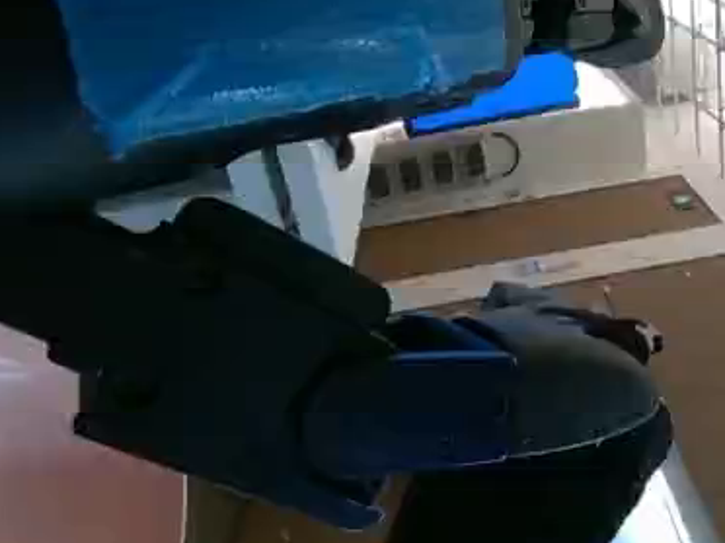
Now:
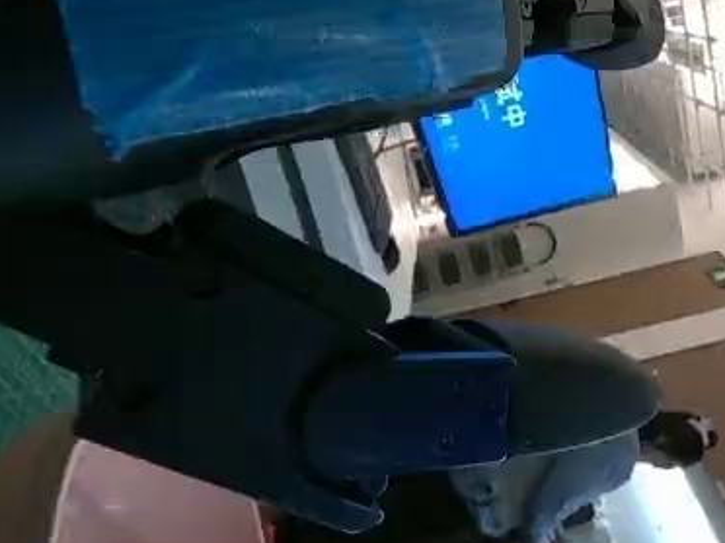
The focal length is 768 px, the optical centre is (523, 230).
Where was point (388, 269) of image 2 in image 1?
[342, 167]
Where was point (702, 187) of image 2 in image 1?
[670, 110]
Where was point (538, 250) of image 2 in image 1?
[502, 162]
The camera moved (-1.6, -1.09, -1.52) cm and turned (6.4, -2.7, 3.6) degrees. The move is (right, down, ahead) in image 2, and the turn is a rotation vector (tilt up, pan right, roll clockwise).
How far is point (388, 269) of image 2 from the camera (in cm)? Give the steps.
In image 1: (342, 167)
Lens distortion: small
Without the rotation = (342, 167) rotated by (-6.4, 2.7, -3.6) degrees = (379, 263)
Parallax in x = 379 - 388 = -9 px, too small to triangulate
Depth by eye ≈ 139.9 cm
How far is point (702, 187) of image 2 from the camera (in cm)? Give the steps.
In image 1: (670, 110)
Lens distortion: small
Without the rotation = (670, 110) rotated by (-6.4, 2.7, -3.6) degrees = (701, 186)
Parallax in x = 701 - 702 = -1 px, too small to triangulate
Depth by eye ≈ 540.6 cm
